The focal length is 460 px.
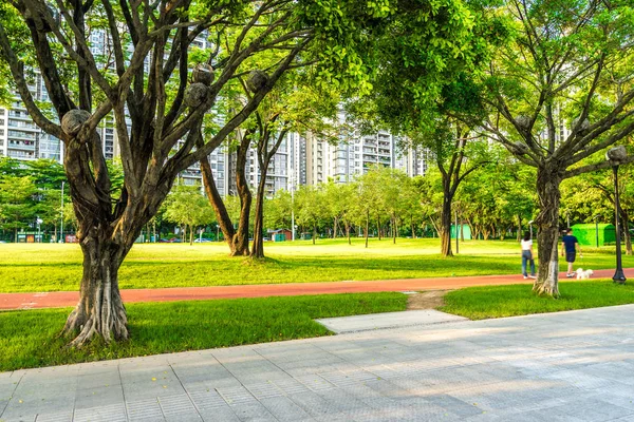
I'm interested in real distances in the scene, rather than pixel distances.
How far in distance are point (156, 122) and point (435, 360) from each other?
5.42 metres

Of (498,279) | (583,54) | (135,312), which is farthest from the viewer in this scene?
(498,279)

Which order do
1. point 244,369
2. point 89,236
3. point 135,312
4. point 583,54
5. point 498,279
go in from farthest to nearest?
point 498,279 → point 583,54 → point 135,312 → point 89,236 → point 244,369

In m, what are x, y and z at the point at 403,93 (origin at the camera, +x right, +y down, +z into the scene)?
(1.52, -2.08, 8.16)

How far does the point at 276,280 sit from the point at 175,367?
444 inches

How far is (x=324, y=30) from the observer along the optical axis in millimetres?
5824

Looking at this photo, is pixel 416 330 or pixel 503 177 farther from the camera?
pixel 503 177

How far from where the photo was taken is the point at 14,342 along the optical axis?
23.0 ft

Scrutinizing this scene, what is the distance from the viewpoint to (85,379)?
18.1ft

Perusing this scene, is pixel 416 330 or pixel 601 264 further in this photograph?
pixel 601 264

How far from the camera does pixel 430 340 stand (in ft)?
24.5

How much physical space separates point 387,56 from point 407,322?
4951mm

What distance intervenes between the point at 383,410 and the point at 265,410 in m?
1.12

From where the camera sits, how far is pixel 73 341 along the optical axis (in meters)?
6.87

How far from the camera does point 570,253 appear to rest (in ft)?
57.5

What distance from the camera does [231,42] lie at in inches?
733

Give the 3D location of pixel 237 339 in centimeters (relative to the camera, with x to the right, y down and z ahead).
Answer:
(-129, 208, 747)

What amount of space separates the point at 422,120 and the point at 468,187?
1086 inches

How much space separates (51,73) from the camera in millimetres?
7586

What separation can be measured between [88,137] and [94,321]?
9.06ft

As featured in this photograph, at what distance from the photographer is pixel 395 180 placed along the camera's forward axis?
54.5m

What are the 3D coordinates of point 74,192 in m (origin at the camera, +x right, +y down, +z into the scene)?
(-3.67, -0.28, 7.00)

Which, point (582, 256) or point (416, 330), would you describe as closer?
point (416, 330)
